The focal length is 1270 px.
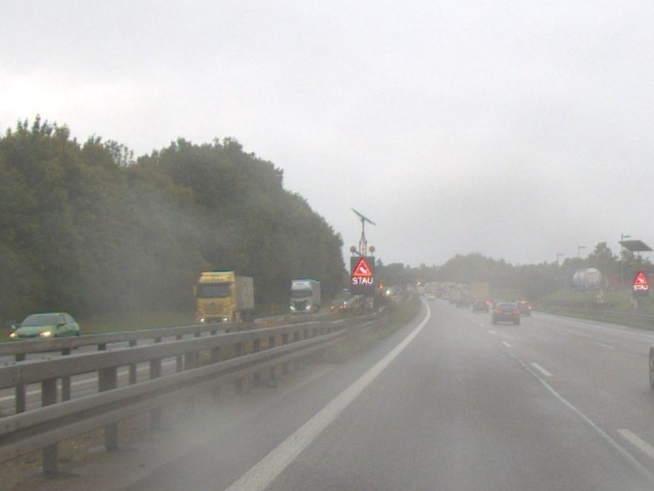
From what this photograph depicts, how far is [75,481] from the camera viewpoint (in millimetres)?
11297

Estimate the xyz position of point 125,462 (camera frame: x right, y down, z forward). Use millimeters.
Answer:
(-1930, 2011, 12625)

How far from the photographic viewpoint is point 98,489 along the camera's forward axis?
35.2ft

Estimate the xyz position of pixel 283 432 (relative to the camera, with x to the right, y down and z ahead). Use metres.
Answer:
(-0.50, 2.10, 15.06)

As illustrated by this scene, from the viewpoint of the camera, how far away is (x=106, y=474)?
11739 mm

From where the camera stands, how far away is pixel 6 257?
7768 centimetres

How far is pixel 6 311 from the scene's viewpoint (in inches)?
3140

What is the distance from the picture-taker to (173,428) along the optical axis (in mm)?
15987

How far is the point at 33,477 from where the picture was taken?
1176 centimetres

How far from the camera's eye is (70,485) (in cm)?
1112

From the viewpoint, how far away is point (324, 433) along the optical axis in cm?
1507
